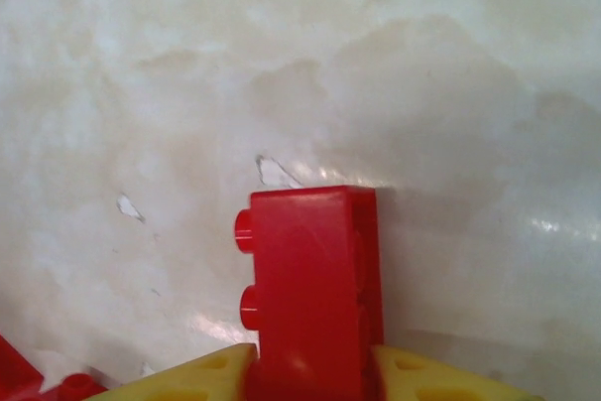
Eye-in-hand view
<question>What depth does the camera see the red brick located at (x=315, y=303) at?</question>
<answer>Roughly 7.3 centimetres.</answer>
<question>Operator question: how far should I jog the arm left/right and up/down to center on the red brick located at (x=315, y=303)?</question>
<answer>Right: 0.0 centimetres, up: 2.6 centimetres.</answer>
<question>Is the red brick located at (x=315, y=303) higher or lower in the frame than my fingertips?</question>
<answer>Higher.</answer>
